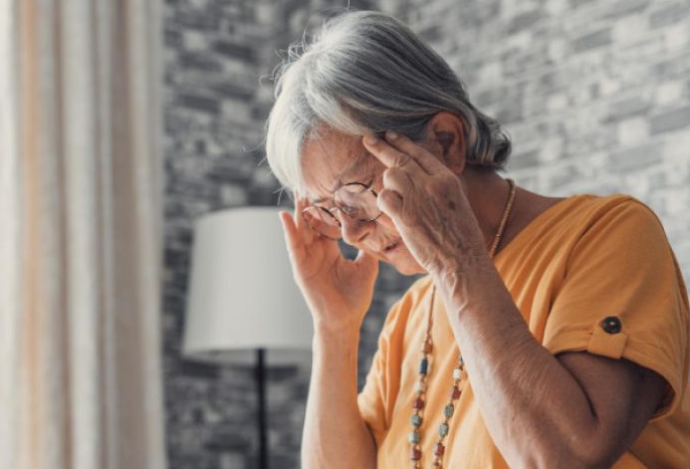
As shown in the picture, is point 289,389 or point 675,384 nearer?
point 675,384

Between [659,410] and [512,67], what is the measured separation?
2.03m

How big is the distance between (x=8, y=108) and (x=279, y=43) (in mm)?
1033

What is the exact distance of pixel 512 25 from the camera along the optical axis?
3.32 metres

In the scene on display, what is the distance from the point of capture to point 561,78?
3.16m

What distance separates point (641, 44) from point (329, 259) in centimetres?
145

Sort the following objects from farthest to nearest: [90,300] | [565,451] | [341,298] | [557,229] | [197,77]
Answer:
[197,77] > [90,300] > [341,298] > [557,229] > [565,451]

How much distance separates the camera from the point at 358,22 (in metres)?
1.60

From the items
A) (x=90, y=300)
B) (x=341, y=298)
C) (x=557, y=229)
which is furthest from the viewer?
(x=90, y=300)

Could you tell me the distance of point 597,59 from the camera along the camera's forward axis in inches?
121

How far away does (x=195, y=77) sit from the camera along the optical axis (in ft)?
12.1

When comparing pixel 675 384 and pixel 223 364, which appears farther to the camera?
pixel 223 364

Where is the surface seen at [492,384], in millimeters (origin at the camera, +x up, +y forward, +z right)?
(-163, 1319, 160)

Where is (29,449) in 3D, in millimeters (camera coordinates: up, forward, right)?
(-551, 3043, -808)

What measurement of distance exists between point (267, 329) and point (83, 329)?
0.48 metres

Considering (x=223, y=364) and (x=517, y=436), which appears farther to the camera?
(x=223, y=364)

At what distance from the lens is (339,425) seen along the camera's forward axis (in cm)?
176

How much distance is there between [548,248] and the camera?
1.50 meters

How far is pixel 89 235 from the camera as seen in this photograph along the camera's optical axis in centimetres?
316

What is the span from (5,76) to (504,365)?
218 cm

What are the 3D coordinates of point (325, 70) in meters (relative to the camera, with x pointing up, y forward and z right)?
(0.21, 1.56, -0.02)

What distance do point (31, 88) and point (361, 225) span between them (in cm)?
187

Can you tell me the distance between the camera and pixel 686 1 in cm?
289
